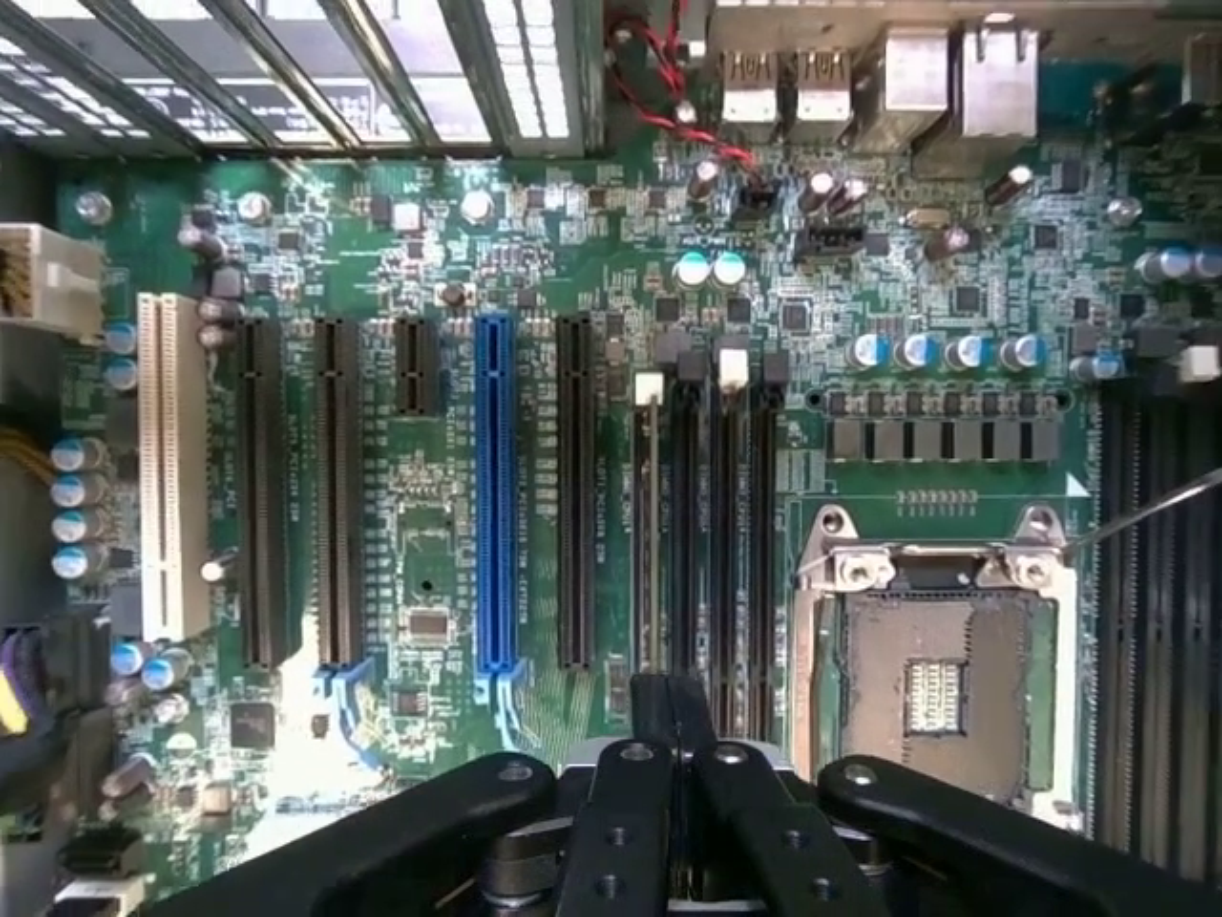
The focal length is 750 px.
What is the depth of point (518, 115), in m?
0.172
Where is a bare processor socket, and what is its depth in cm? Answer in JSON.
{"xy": [934, 669], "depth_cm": 19.9}
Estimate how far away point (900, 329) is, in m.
0.198
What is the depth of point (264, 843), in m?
0.201
